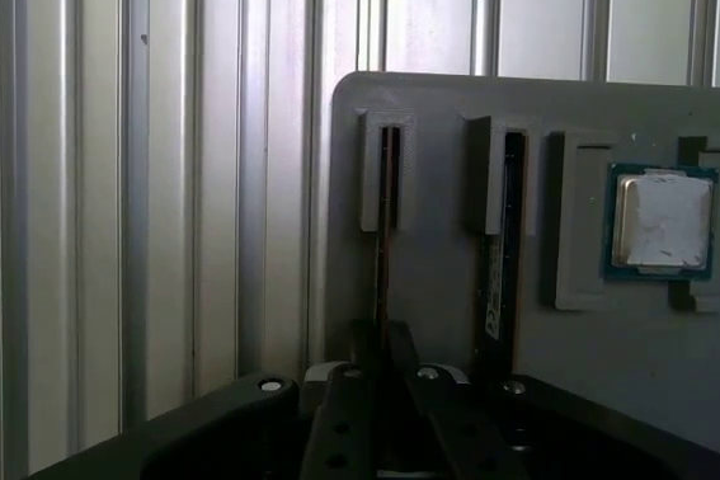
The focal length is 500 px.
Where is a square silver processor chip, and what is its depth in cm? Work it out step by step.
Pixel: (660, 221)
Edge pixels: (658, 274), (666, 169)
Apparent size = sqrt((666 - 658)^2 + (274 - 169)^2) = 105 px
True size ≈ 3.4 cm
Distance = focal length * true size / apparent size = 500 * 3.4 / 105 = 16.2 cm
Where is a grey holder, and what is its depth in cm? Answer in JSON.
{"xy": [445, 107], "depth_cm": 16.2}
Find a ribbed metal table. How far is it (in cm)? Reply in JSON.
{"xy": [128, 126], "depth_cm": 16.7}
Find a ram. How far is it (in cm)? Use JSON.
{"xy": [385, 203], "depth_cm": 15.6}
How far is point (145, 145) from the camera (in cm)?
16.7
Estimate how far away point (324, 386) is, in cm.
11.7
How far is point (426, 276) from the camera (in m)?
0.165
